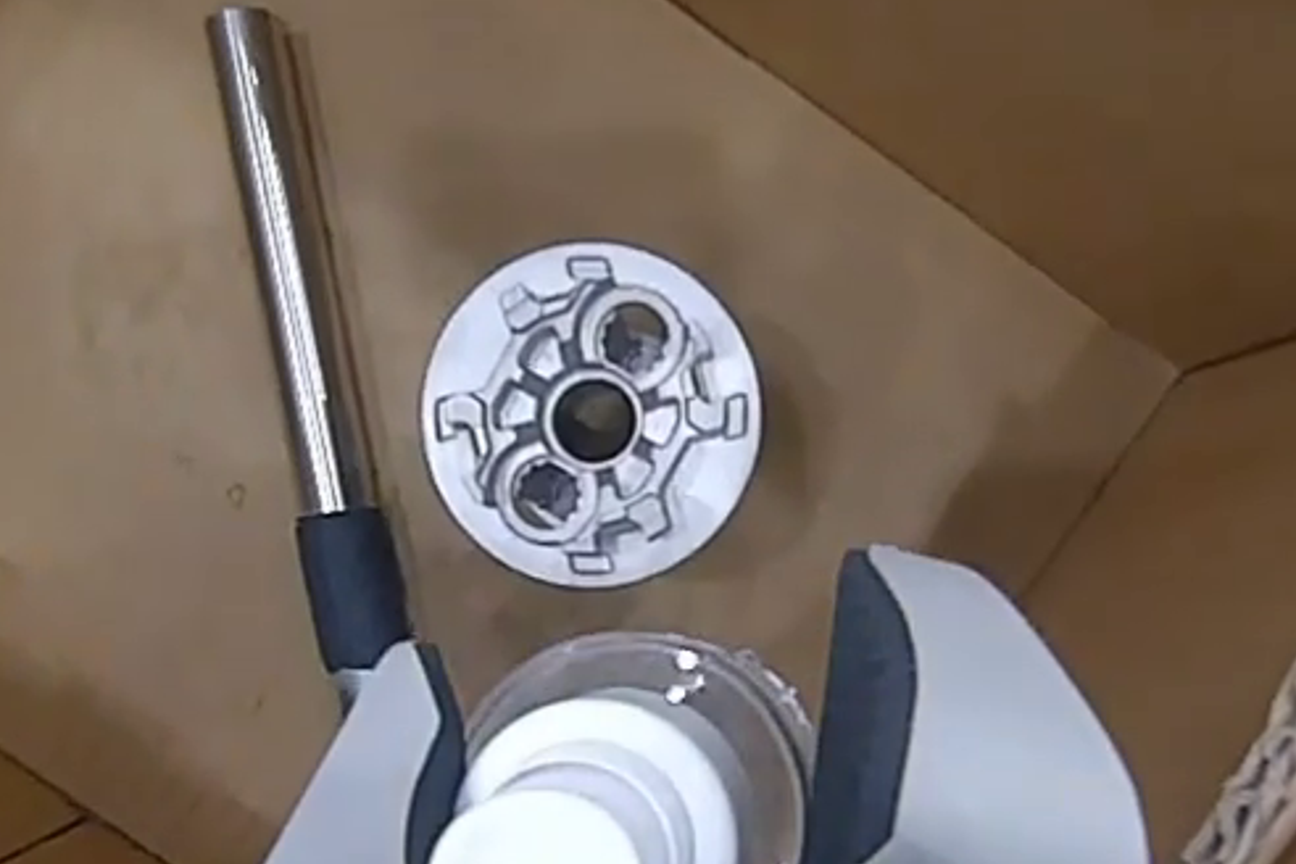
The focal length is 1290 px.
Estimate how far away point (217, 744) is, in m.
0.282
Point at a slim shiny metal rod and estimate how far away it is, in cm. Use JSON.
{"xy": [254, 64], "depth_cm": 25.6}
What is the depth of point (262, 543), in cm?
27.8
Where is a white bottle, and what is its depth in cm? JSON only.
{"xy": [615, 857], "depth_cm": 8.8}
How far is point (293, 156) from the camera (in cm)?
26.1
